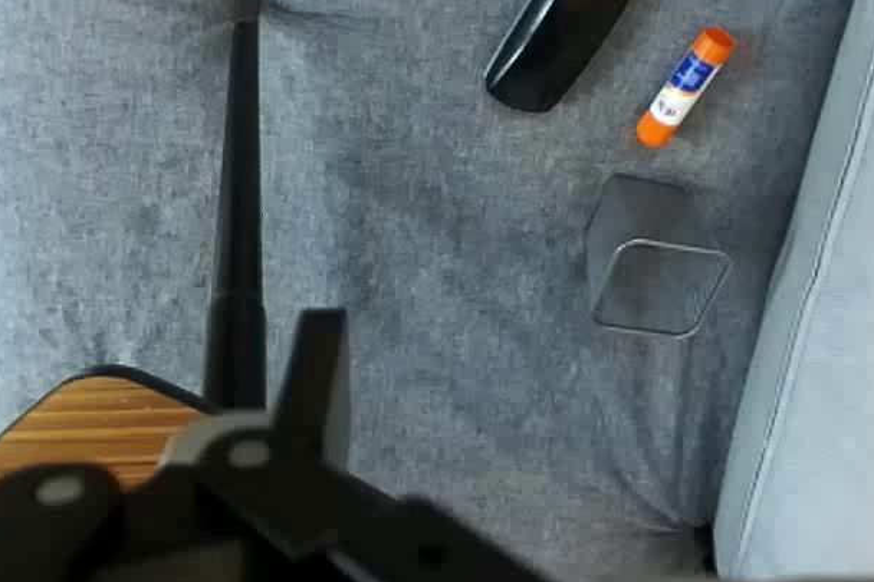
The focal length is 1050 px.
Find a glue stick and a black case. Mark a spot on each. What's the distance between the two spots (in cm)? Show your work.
Glue stick: at (684, 85), depth ≈ 80.1 cm
Black case: at (571, 15), depth ≈ 76.4 cm
Offset in the image plane ≈ 10.2 cm
Depth offset = 80.1 − 76.4 = 3.7 cm
Total distance = √(offset in the image plane² + depth offset²) = √(10.2² + 3.7²) = 10.9 cm
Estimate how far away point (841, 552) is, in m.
0.848
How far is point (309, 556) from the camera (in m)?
0.094
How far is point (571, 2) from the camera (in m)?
0.759
